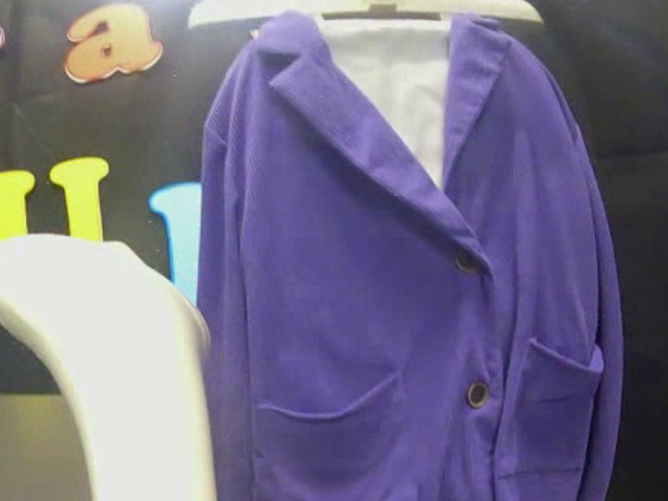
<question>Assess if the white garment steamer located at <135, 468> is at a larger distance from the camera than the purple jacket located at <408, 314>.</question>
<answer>nope</answer>
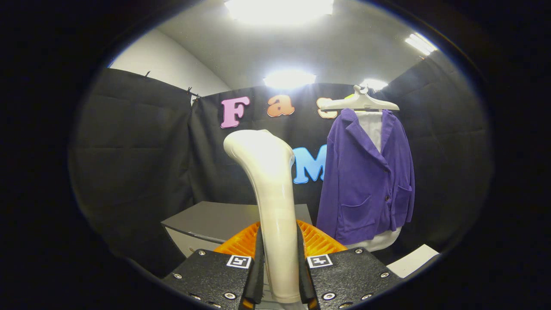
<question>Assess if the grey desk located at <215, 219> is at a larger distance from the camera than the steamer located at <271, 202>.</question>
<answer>yep</answer>
